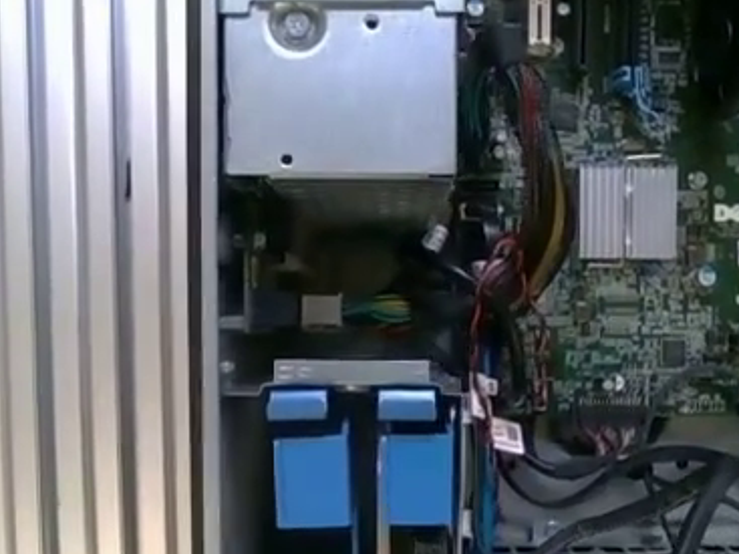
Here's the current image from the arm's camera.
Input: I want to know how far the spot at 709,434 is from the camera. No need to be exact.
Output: About 14in.
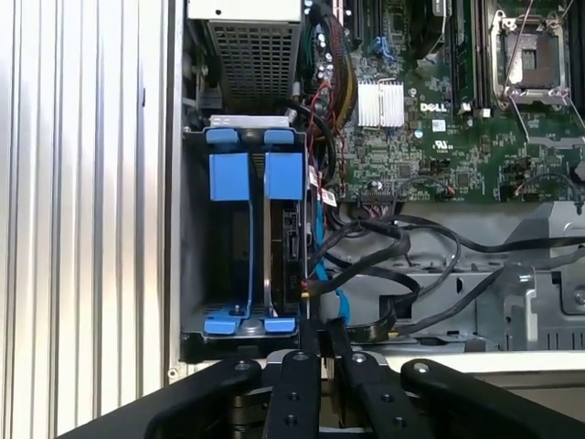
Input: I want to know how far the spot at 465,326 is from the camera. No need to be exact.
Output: About 10in.
